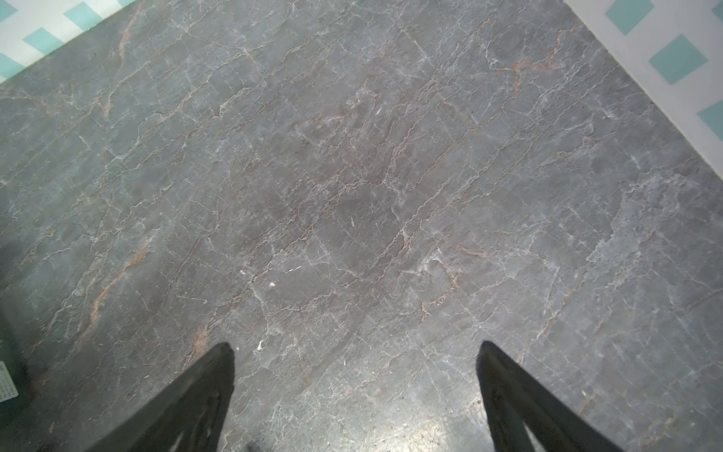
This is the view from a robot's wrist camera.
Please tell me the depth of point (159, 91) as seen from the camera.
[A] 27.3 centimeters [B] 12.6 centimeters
[A] 27.3 centimeters
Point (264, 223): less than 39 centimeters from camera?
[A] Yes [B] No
[A] Yes
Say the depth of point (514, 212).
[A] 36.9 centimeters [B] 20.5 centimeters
[B] 20.5 centimeters
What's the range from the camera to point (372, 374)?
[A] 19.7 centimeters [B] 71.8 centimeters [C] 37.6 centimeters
[A] 19.7 centimeters
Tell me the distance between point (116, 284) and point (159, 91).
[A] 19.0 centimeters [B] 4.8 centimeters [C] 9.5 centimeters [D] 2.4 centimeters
[A] 19.0 centimeters
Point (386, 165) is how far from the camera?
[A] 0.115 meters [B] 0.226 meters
[B] 0.226 meters
